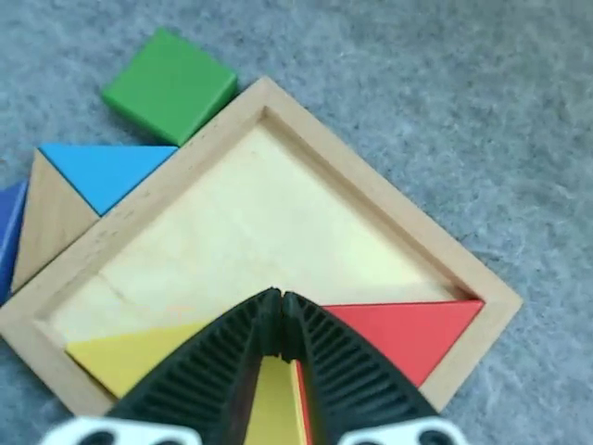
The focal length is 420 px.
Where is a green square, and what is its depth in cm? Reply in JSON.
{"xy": [168, 85], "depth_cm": 14.6}
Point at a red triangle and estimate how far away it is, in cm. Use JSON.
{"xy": [403, 335], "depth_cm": 13.1}
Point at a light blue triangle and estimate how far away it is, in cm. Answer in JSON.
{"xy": [107, 171], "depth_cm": 13.8}
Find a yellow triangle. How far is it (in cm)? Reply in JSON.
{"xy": [131, 356], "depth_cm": 12.4}
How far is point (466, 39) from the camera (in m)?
0.171
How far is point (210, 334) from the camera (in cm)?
9.9
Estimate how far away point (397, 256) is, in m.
0.145
